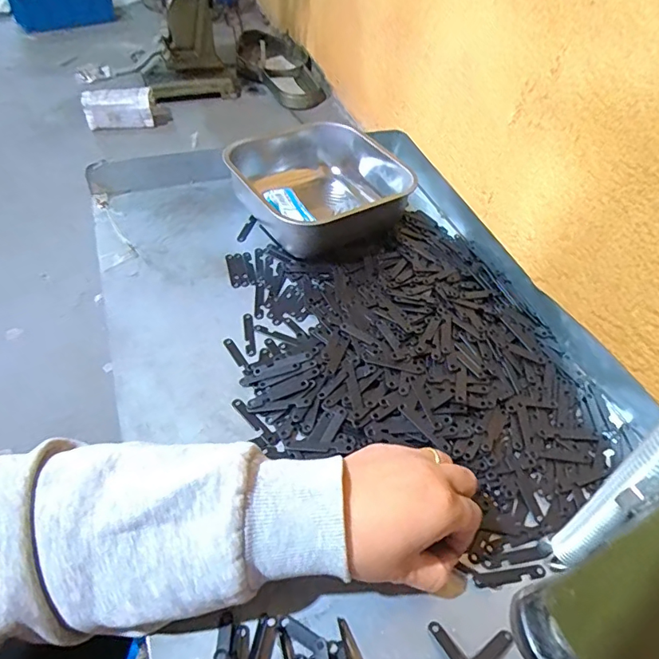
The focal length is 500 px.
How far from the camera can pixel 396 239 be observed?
1.847ft

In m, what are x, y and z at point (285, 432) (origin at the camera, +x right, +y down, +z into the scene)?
(-0.034, 0.080, 0.388)

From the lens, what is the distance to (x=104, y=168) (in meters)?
0.562

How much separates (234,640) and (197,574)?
0.065 metres

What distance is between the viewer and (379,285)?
0.498 m

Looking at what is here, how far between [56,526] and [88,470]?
0.032 m

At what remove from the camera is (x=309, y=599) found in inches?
12.41

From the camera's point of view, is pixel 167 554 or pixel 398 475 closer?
pixel 167 554

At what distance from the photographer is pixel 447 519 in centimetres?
28.2

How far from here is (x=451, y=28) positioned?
1612 millimetres

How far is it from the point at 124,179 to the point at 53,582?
0.448 metres

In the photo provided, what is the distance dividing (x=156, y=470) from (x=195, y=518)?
38mm

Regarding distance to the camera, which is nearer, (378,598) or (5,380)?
(378,598)

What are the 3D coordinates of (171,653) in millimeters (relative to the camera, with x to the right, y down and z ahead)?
(-92, 189, 291)

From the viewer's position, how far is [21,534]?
26.2 centimetres

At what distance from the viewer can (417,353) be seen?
43.2 cm

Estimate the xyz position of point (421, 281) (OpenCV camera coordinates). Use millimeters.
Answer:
(93, -49, 503)

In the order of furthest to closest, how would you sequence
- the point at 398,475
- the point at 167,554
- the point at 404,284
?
the point at 404,284 → the point at 398,475 → the point at 167,554

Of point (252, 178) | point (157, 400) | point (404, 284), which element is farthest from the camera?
point (252, 178)

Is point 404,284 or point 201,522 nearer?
point 201,522

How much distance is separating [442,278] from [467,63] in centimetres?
138.0

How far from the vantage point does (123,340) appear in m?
0.438

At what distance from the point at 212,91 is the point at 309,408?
2400 millimetres
